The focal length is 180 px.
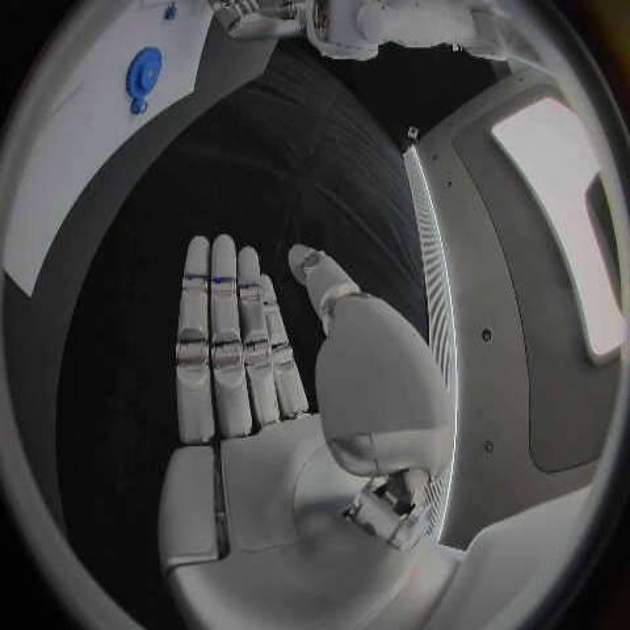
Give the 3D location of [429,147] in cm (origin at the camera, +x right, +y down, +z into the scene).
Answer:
(173.5, -194.9, 176.9)

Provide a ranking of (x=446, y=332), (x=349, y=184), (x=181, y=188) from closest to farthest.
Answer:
1. (x=181, y=188)
2. (x=349, y=184)
3. (x=446, y=332)

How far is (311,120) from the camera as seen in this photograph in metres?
0.931

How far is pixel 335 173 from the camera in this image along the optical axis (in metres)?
0.956

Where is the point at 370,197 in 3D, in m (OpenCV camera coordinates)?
(0.444, -0.693, 1.149)

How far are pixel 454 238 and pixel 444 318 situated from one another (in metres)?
0.741

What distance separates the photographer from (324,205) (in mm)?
858

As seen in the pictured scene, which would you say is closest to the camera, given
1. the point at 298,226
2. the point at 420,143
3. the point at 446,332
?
the point at 298,226

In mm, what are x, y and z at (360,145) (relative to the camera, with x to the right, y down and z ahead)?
(436, -1195, 1241)

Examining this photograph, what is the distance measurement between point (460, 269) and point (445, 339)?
2.006 ft

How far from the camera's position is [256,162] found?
2.154 feet

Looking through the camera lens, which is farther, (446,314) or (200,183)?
(446,314)

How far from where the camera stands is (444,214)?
1.591 meters

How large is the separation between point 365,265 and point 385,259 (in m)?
0.246

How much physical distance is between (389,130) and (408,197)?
1.159 m

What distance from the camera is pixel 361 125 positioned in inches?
53.95

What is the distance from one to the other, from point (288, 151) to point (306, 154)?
127 mm

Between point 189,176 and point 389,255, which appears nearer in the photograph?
point 189,176

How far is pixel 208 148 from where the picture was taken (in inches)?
20.85

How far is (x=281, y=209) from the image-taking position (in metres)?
0.702

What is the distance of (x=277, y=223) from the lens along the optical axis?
2.236 ft

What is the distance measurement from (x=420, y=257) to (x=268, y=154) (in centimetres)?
155.2

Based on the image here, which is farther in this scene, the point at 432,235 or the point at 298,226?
the point at 432,235
